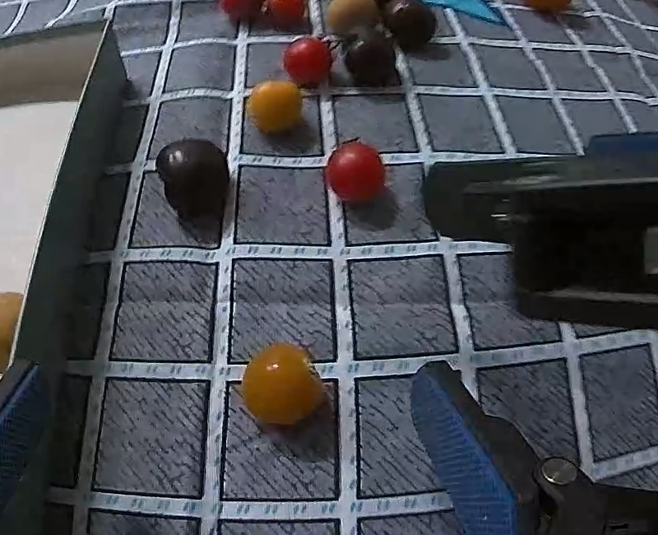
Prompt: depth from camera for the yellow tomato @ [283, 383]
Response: 13.6 cm

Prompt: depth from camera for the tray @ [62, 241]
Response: 14.9 cm

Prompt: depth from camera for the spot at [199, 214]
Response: 18.2 cm

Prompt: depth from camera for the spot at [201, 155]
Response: 17.3 cm

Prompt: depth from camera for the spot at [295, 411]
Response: 13.7 cm

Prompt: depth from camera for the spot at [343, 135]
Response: 20.6 cm

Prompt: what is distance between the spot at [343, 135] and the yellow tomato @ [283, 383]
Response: 11.3 cm

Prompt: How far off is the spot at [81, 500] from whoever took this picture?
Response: 12.7 cm

